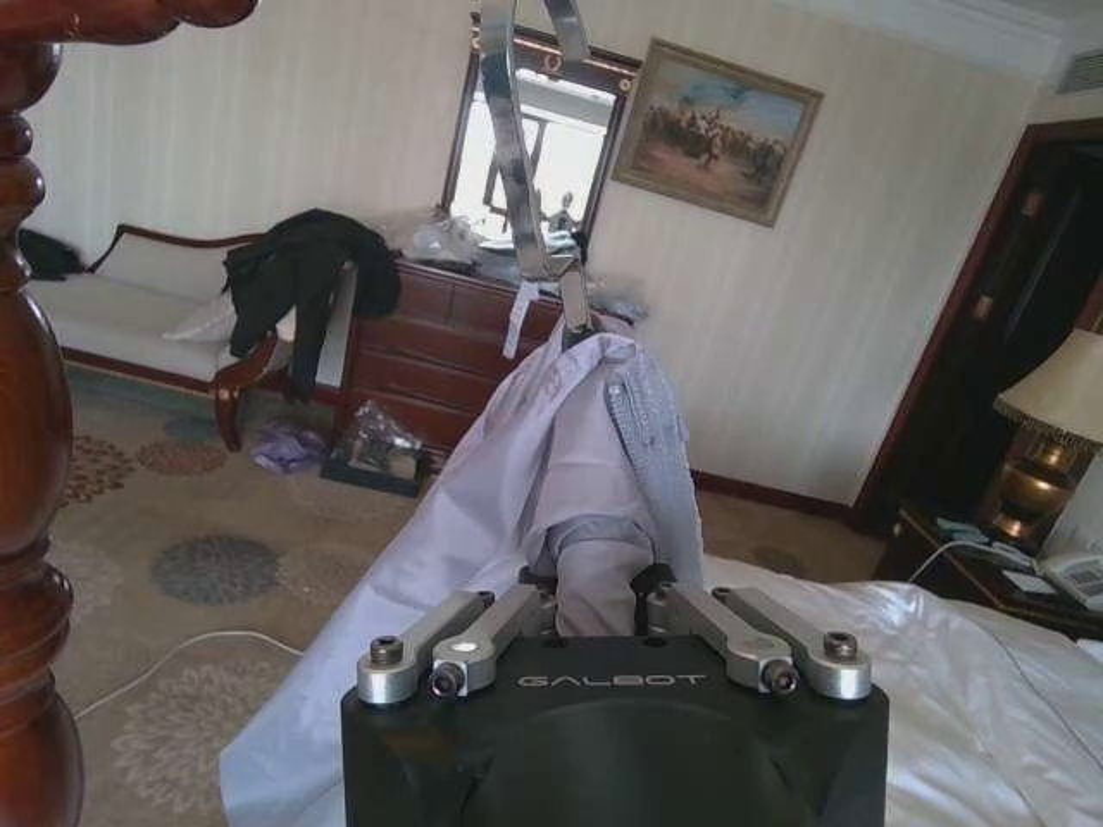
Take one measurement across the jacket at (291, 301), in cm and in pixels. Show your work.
True size ≈ 70.1 cm
Edge pixels: (238, 356), (363, 227)
Apparent size = √((363 - 238)² + (356 - 227)²) = 180 px
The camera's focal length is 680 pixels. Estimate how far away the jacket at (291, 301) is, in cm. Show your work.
Distance from the camera = focal length · true size / apparent size = 680 · 70.1 / 180 = 264.8 cm
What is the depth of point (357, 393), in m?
3.009
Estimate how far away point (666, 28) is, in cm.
296.4
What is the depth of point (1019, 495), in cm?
230.0
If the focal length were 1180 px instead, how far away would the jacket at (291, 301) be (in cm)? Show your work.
Distance from the camera = focal length · true size / apparent size = 1180 · 70.1 / 180 = 459.5 cm
